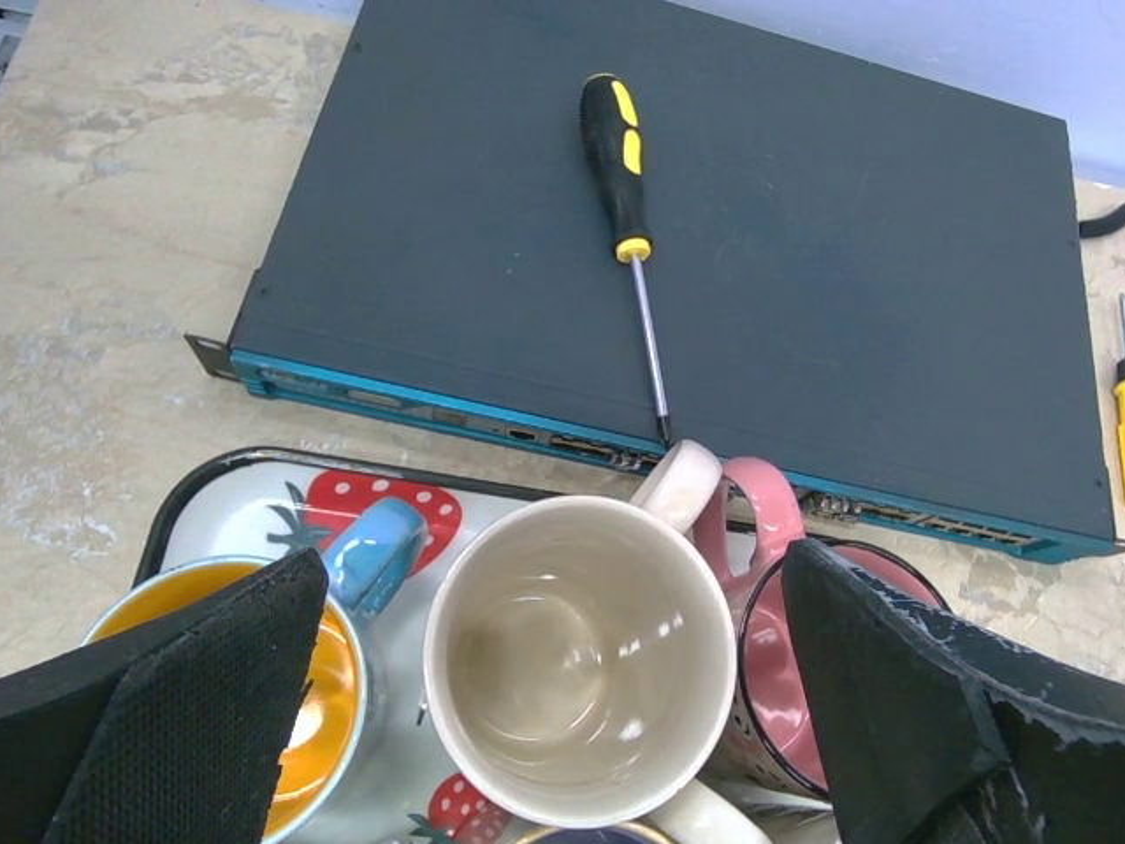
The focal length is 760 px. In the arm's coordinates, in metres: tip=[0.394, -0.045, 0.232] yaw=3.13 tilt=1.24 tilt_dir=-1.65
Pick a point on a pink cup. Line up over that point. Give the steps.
Pink cup: pixel (765, 755)
Where the gripper would land: (488, 666)
Gap right in the image ≈ 0.080 m
Gap up in the image ≈ -0.036 m
Image right, in the arm's axes = (cos(yaw), sin(yaw)) = (cos(3.13), sin(3.13)) = (-1.000, 0.012)
Image up, in the arm's axes = (-sin(yaw), cos(yaw)) = (-0.012, -1.000)
Move = gap right * image right + gap up * image up = 0.080 * (-1.000, 0.012) + (-0.036) * (-0.012, -1.000) = (-0.080, 0.037) m
Goal = tip + move = (0.394, -0.045) + (-0.080, 0.037) = (0.314, -0.008) m
Length of the move = sqrt((-0.080)^2 + 0.037^2) = 0.088 m
Lined up already (within 0.02 m)? 0.088 >= 0.02, so no
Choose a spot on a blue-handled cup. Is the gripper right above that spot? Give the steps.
Blue-handled cup: pixel (371, 554)
Where the gripper would land: (488, 666)
Gap right in the image ≈ -0.046 m
Gap up in the image ≈ 0.026 m
Image right, in the arm's axes = (cos(yaw), sin(yaw)) = (cos(3.13), sin(3.13)) = (-1.000, 0.012)
Image up, in the arm's axes = (-sin(yaw), cos(yaw)) = (-0.012, -1.000)
Move = gap right * image right + gap up * image up = -0.046 * (-1.000, 0.012) + 0.026 * (-0.012, -1.000) = (0.046, -0.027) m
Goal = tip + move = (0.394, -0.045) + (0.046, -0.027) = (0.440, -0.072) m
Length of the move = sqrt(0.046^2 + (-0.027)^2) = 0.053 m
Lined up (within 0.02 m)? 0.053 >= 0.02, so no
